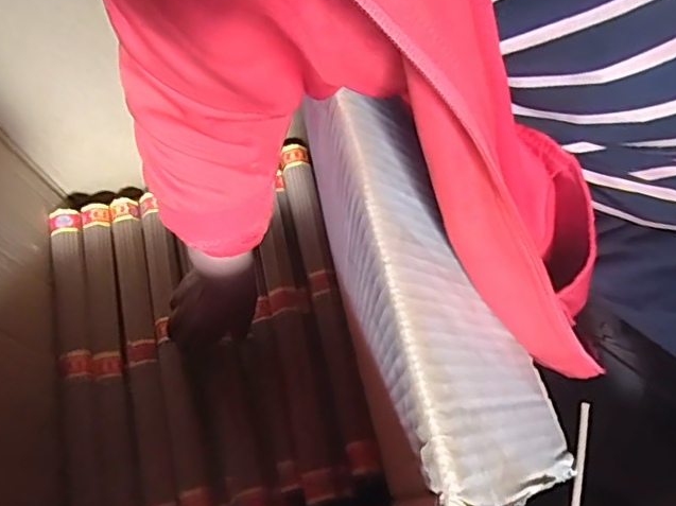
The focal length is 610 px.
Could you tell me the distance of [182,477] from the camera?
0.599m

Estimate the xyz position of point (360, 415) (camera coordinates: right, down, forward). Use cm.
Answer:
(2.1, 15.0, 57.5)

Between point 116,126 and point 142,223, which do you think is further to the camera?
point 142,223

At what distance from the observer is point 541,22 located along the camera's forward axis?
0.199 meters

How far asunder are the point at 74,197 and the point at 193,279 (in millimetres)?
259

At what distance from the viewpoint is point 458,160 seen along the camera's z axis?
0.803 ft

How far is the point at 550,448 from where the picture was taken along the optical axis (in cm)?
35.0

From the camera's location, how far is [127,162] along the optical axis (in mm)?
699

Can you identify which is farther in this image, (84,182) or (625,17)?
(84,182)

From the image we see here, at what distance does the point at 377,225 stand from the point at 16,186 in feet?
1.589

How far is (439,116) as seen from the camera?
0.224 metres

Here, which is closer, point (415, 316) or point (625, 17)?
point (625, 17)

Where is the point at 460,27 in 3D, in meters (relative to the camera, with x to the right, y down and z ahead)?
(0.037, -0.068, 0.180)

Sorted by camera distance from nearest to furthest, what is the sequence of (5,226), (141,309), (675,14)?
(675,14) < (5,226) < (141,309)

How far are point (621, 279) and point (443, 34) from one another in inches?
10.01

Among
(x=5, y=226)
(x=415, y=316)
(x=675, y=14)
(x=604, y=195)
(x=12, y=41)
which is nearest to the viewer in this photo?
(x=675, y=14)

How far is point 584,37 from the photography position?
0.196 meters

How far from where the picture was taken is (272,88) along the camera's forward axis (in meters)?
0.306

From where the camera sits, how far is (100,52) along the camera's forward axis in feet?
1.732

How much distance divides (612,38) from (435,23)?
0.060 meters

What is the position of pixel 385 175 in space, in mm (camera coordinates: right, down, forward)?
(25, -40, 316)

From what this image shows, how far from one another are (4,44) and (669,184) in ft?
1.653

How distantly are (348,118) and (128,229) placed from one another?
0.451 m
